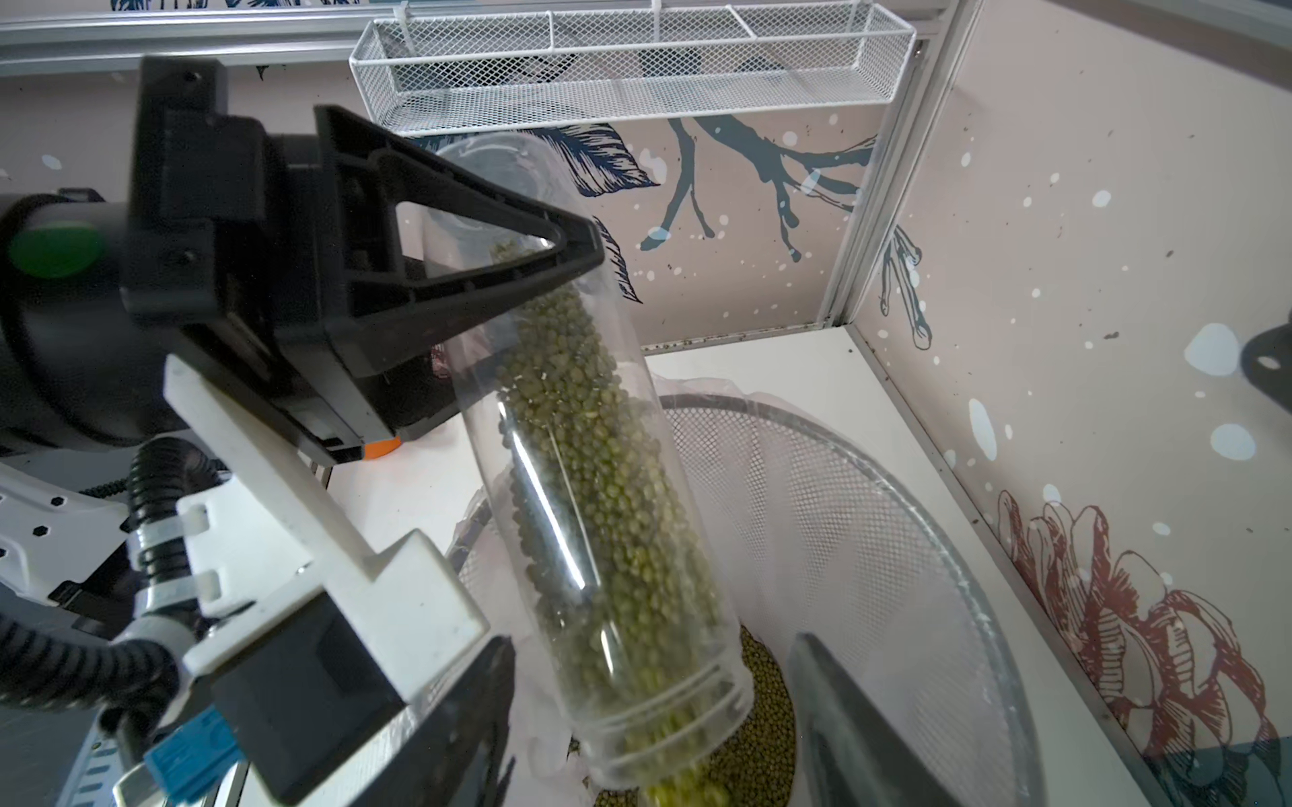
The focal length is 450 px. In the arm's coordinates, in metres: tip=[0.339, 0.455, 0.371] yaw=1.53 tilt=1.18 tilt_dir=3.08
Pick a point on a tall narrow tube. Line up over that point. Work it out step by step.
Tall narrow tube: at (608, 489)
Spot straight below the gripper: (647, 681)
Offset right in the image ≈ -0.012 m
Offset up in the image ≈ 0.042 m
Image right, in the arm's axes = (cos(yaw), sin(yaw)) = (cos(1.53), sin(1.53)) = (0.041, 0.999)
Image up, in the arm's axes = (-sin(yaw), cos(yaw)) = (-0.999, 0.041)
Move = offset right · image right + offset up · image up = -0.012 · (0.041, 0.999) + 0.042 · (-0.999, 0.041) = (-0.042, -0.010) m
Target = tip + move = (0.339, 0.455) + (-0.042, -0.010) = (0.297, 0.445) m
Length of the move = √((-0.042)² + (-0.010)²) = 0.043 m
Already lined up (within 0.02 m)? 0.043 ≥ 0.02, so no
